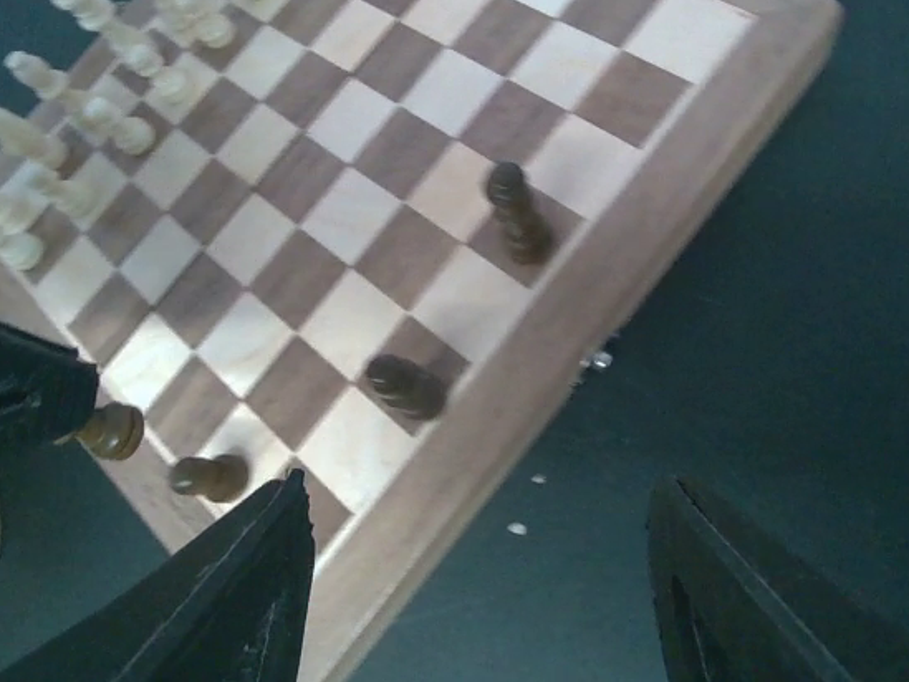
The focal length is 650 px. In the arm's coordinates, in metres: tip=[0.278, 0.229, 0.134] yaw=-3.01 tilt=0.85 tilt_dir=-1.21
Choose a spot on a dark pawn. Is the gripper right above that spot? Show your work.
Dark pawn: pixel (406, 386)
Going straight down, the gripper lands at: (576, 527)
Error right in the image ≈ -0.039 m
Error up in the image ≈ 0.036 m
Image right, in the arm's axes = (cos(yaw), sin(yaw)) = (cos(-3.01), sin(-3.01)) = (-0.991, -0.131)
Image up, in the arm's axes = (-sin(yaw), cos(yaw)) = (0.131, -0.991)
Move = error right · image right + error up · image up = -0.039 · (-0.991, -0.131) + 0.036 · (0.131, -0.991) = (0.043, -0.031) m
Goal = tip + move = (0.278, 0.229) + (0.043, -0.031) = (0.321, 0.198) m
Distance to move = √(0.043² + (-0.031)²) = 0.053 m
Lined up (within 0.02 m)? 0.053 ≥ 0.02, so no
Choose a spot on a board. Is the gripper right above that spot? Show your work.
Board: pixel (303, 230)
Going straight down, the gripper lands at: (576, 527)
Error right in the image ≈ -0.094 m
Error up in the image ≈ 0.106 m
Image right, in the arm's axes = (cos(yaw), sin(yaw)) = (cos(-3.01), sin(-3.01)) = (-0.991, -0.131)
Image up, in the arm's axes = (-sin(yaw), cos(yaw)) = (0.131, -0.991)
Move = error right · image right + error up · image up = -0.094 · (-0.991, -0.131) + 0.106 · (0.131, -0.991) = (0.107, -0.093) m
Goal = tip + move = (0.278, 0.229) + (0.107, -0.093) = (0.385, 0.136) m
Distance to move = √(0.107² + (-0.093)²) = 0.142 m
Lined up (within 0.02 m)? 0.142 ≥ 0.02, so no
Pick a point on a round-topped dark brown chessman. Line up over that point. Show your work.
Round-topped dark brown chessman: pixel (219, 479)
Going straight down, the gripper lands at: (576, 527)
Error right in the image ≈ -0.110 m
Error up in the image ≈ 0.015 m
Image right, in the arm's axes = (cos(yaw), sin(yaw)) = (cos(-3.01), sin(-3.01)) = (-0.991, -0.131)
Image up, in the arm's axes = (-sin(yaw), cos(yaw)) = (0.131, -0.991)
Move = error right · image right + error up · image up = -0.110 · (-0.991, -0.131) + 0.015 · (0.131, -0.991) = (0.111, 0.000) m
Goal = tip + move = (0.278, 0.229) + (0.111, 0.000) = (0.389, 0.229) m
Distance to move = √(0.111² + 0.000²) = 0.111 m
Lined up before moving (within 0.02 m)? 0.111 ≥ 0.02, so no
